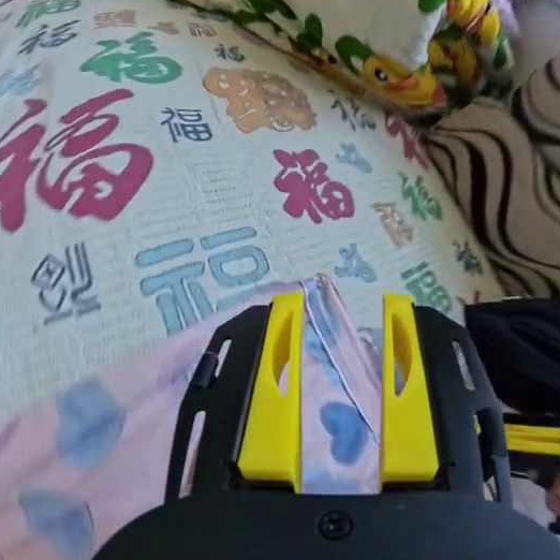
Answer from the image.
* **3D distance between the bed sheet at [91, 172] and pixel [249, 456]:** 37 centimeters
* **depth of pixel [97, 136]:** 34 centimeters
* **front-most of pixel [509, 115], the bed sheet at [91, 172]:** the bed sheet at [91, 172]
